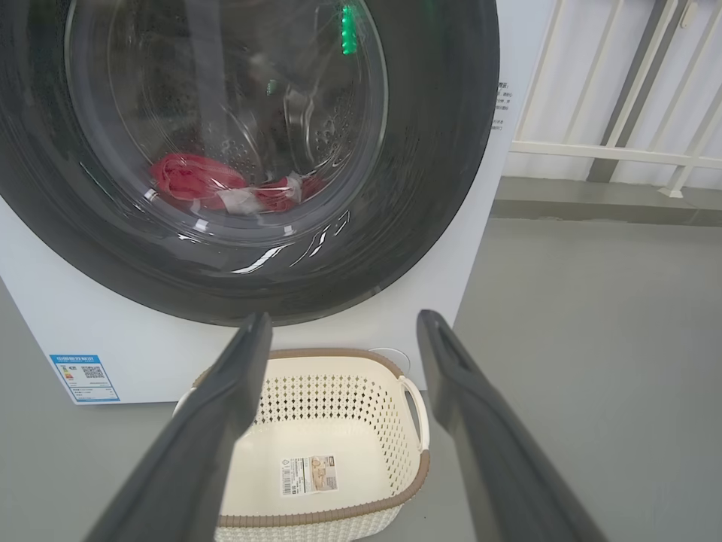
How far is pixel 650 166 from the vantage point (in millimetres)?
1390

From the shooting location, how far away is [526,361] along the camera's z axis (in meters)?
0.73

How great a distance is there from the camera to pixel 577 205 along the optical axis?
4.260 ft

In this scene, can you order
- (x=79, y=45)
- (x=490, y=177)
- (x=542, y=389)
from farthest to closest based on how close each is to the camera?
(x=542, y=389)
(x=490, y=177)
(x=79, y=45)

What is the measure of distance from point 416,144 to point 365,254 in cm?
12.4

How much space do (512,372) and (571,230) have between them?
0.74 m

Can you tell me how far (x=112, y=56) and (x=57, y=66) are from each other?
5.3 centimetres

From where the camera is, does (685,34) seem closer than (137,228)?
No

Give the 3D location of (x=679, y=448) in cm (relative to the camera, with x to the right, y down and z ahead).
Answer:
(51.5, 28.7, 60.1)

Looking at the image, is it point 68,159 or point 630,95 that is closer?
point 68,159

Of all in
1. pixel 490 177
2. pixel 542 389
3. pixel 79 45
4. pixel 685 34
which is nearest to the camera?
pixel 79 45

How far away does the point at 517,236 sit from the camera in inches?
45.98

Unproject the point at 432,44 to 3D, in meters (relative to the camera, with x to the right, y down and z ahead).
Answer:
(0.059, -0.188, 0.299)

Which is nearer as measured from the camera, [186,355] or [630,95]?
[186,355]

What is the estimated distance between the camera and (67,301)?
0.43 m

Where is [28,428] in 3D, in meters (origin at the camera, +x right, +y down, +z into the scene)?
(-0.508, 0.242, 0.521)

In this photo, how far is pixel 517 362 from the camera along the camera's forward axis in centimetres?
73.0

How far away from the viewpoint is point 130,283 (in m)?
0.39

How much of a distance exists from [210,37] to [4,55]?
0.573 feet

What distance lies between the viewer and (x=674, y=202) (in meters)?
1.32

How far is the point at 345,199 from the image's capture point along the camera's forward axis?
0.41 meters

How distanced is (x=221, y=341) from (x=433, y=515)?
14.35 inches

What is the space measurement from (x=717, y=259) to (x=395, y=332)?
1.23 meters
